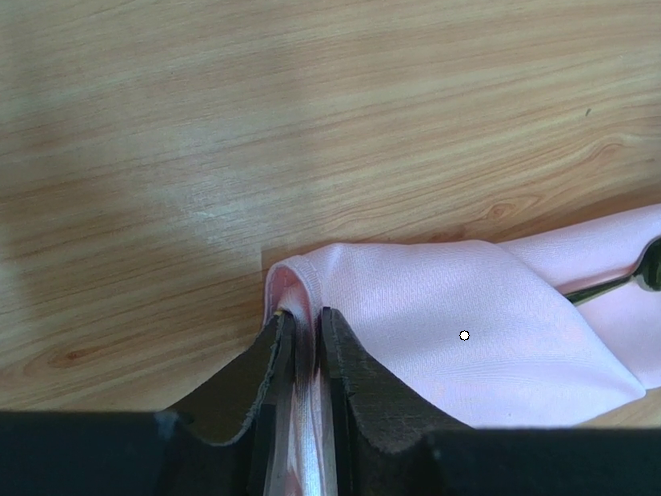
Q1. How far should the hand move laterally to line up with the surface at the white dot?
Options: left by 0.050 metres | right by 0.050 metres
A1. right by 0.050 metres

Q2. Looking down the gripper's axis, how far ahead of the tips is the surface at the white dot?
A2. 0.006 metres

